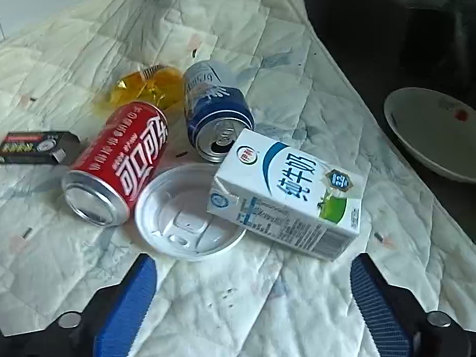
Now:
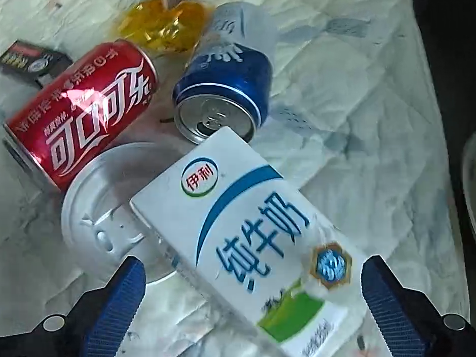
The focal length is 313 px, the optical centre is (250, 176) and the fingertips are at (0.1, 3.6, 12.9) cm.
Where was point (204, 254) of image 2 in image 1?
[272, 189]
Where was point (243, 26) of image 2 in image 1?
[216, 74]
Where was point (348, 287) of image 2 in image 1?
[354, 188]
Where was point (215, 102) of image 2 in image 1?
[224, 123]
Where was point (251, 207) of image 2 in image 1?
[282, 163]
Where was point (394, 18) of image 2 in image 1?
[305, 43]
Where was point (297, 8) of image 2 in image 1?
[238, 57]
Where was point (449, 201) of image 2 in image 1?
[387, 141]
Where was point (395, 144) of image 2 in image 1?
[337, 121]
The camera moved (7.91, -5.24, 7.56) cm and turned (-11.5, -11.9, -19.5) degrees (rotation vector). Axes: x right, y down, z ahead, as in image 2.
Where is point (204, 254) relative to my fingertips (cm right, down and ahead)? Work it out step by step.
Same point in image 1: (272, 189)
Lens distortion: small
Without the rotation = (272, 189) rotated by (11.5, 11.9, 19.5) degrees = (344, 144)
Disparity in x = 344 - 204 = 140 px
Pixels from centre = 344 - 250 = 94 px
Depth = (focal length * move right - pixels from centre * move ahead) / disparity = (313 * 7.91 - 94 * 7.56) / 140 = (2475.83 - 710.64) / 140 = 1765.19 / 140 = 12.6 cm
Right of the camera = (x - centre x) * depth / focal length = (204 - 250) * 12.6 / 313 = -1.9 cm
Down from the camera = (y - centre y) * depth / focal length = (254 - 176) * 12.6 / 313 = 3.1 cm
From the fingertips = (right, down, depth) - fingertips = (-1.9, 3.1, 12.6) - (0.1, 3.6, 12.9) = (-2.0, -0.5, -0.3) cm
Would closing now pinch that exact spot? maybe
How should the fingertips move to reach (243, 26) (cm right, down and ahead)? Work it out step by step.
Same point in image 1: (216, 74)
Lens distortion: significant, but it mostly cancels in the depth
Without the rotation = (216, 74) rotated by (11.5, 11.9, 19.5) degrees = (331, 3)
Disparity in x = 331 - 243 = 88 px
Pixels from centre = 331 - 250 = 81 px
Depth = (focal length * move right - pixels from centre * move ahead) / disparity = (313 * 7.91 - 81 * 7.56) / 88 = (2475.83 - 612.36) / 88 = 1863.47 / 88 = 21.2 cm
Right of the camera ≈ -0.6 cm
Down from the camera ≈ -11.1 cm
From the fingertips = (right, down, depth) - fingertips = (-0.6, -11.1, 21.2) - (0.1, 3.6, 12.9) = (-0.7, -14.7, 8.3) cm
Would closing now pinch that exact spot? no
